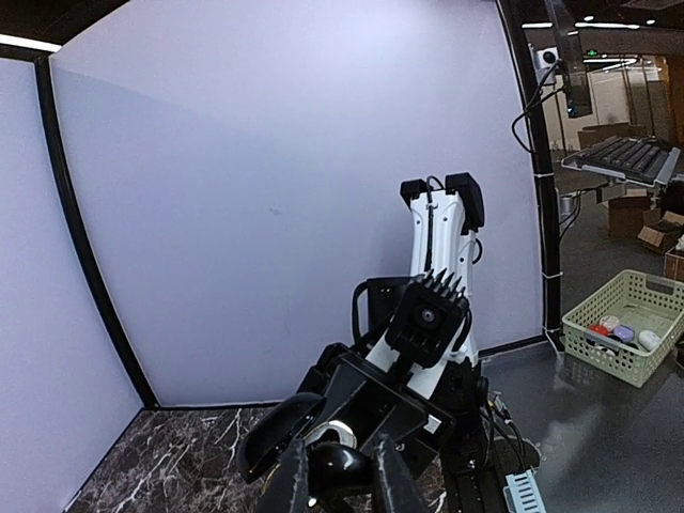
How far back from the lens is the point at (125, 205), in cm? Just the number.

72.6

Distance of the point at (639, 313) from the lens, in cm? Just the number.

63.1

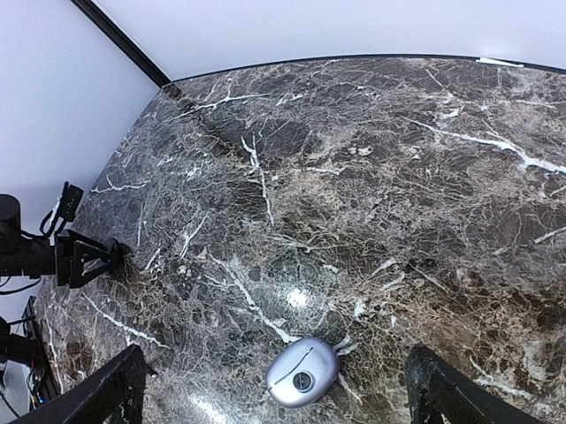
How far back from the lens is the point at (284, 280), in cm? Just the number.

28.4

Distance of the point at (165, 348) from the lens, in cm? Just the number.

31.3

